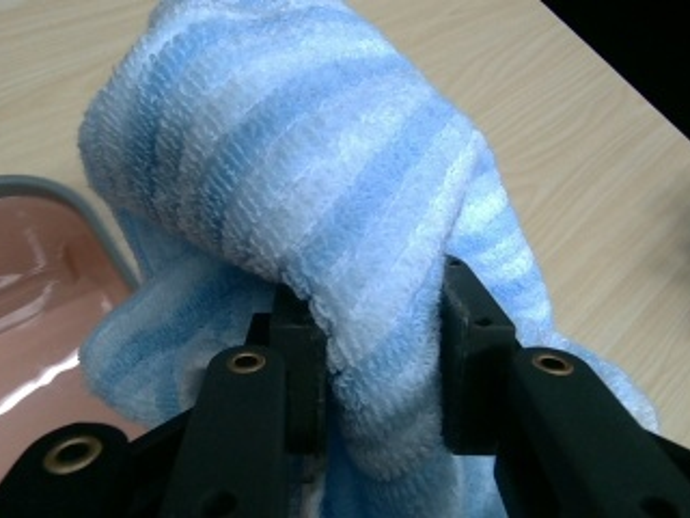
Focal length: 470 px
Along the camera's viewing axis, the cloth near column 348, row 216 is 81 mm out.
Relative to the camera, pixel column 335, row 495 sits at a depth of 91 mm.
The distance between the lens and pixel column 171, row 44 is 82 mm.
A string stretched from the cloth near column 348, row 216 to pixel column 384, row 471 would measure 46 mm.
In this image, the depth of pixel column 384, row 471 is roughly 84 mm.
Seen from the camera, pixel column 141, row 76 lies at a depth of 82 mm.
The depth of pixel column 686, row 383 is 365 mm.
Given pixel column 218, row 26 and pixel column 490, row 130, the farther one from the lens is pixel column 490, row 130.
